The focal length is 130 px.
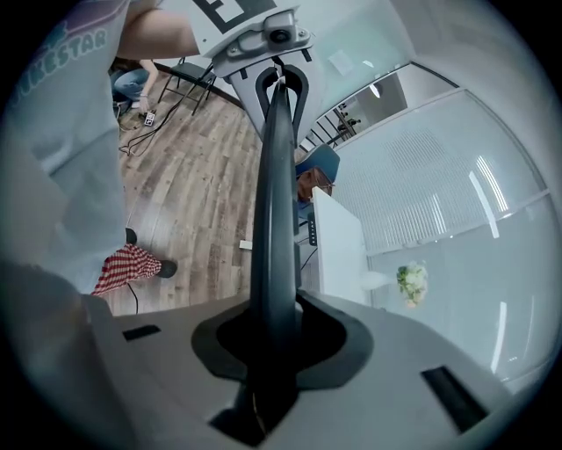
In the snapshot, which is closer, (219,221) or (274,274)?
(274,274)

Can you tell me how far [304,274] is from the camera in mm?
1308

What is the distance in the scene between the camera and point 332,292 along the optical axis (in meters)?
0.443

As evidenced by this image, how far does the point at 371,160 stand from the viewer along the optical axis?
38.08 inches

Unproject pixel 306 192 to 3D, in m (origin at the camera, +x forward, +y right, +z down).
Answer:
(1.048, 0.207, -0.253)

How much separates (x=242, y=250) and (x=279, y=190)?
3.706 ft

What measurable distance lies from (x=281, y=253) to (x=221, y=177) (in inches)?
52.43

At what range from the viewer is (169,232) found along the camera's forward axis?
786 millimetres

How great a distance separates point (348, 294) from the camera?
0.524m

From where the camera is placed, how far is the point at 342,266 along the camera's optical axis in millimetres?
540

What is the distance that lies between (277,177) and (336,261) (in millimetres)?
518

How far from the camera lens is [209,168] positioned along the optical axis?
1.112 m

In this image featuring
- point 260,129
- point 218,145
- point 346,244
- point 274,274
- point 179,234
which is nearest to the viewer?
point 274,274

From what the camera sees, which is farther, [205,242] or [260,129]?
[205,242]

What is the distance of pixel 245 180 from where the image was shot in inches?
53.51

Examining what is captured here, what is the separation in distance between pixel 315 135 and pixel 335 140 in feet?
1.405

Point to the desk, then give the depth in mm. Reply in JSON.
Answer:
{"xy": [338, 246], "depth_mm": 561}

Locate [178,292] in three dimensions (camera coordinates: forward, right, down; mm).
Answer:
(717, -707, 469)
